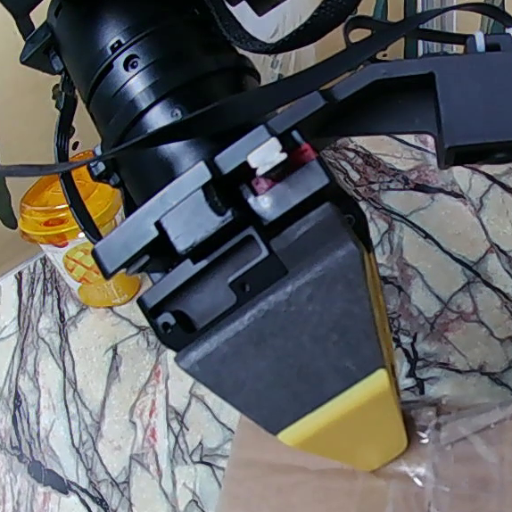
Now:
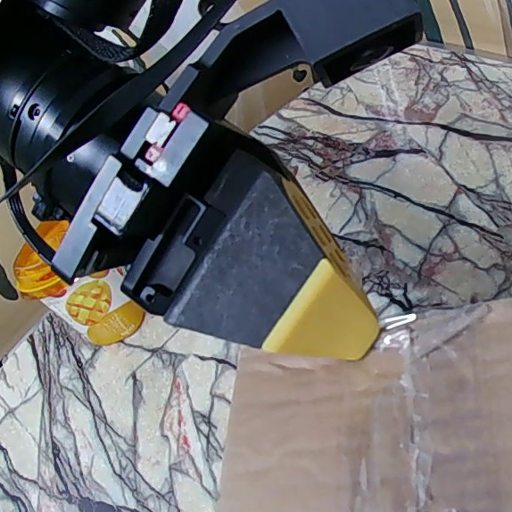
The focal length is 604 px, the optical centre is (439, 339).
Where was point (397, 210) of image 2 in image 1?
[424, 252]
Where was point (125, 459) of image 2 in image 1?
[86, 434]
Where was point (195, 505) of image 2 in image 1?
[149, 504]
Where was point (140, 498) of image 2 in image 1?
[93, 479]
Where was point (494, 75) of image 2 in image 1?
out of view
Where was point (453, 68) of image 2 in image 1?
out of view
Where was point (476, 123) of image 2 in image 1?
out of view
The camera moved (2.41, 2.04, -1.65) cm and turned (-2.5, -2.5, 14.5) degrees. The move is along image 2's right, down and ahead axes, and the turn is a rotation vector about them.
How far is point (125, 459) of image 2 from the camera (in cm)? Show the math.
Same point in image 1: (86, 434)
Lens distortion: too large to triangulate
Depth by eye ≈ 40.1 cm
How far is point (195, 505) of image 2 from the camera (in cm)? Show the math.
Same point in image 1: (149, 504)
Lens distortion: too large to triangulate
Depth by eye ≈ 36.8 cm
